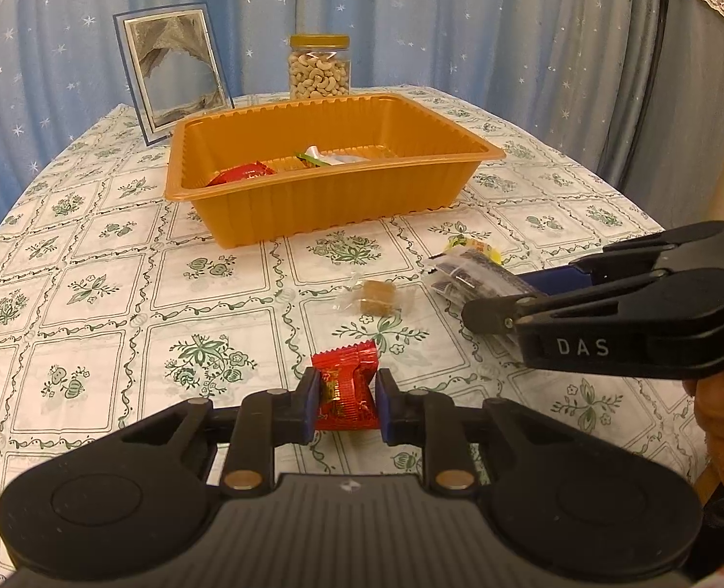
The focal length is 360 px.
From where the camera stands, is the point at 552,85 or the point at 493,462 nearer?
the point at 493,462

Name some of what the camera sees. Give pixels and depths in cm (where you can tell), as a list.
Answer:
- red packet [240, 172]
- orange tray [339, 207]: 26.8 cm
- red wrapped candy [345, 390]: 14.3 cm

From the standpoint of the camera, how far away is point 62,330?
0.619 feet

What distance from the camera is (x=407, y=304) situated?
22.8 centimetres

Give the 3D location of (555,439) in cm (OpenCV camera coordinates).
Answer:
(4.7, 3.5, 7.3)

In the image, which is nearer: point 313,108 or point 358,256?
point 358,256

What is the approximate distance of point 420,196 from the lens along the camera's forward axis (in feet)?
0.962

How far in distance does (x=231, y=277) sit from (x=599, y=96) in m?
1.350

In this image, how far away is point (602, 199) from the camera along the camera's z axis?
372mm

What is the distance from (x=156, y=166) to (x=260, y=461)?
42.6 cm

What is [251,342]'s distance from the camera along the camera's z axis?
0.656ft

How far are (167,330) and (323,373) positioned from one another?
0.375 ft

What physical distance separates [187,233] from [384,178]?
16.7 centimetres

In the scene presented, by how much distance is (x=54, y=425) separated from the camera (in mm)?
140

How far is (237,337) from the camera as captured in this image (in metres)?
0.202

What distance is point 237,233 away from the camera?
252 millimetres

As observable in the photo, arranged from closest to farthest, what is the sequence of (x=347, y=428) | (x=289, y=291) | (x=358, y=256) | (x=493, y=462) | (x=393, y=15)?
1. (x=493, y=462)
2. (x=347, y=428)
3. (x=289, y=291)
4. (x=358, y=256)
5. (x=393, y=15)

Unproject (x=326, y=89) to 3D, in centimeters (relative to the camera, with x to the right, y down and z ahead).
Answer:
(-5.1, -30.4, 47.8)
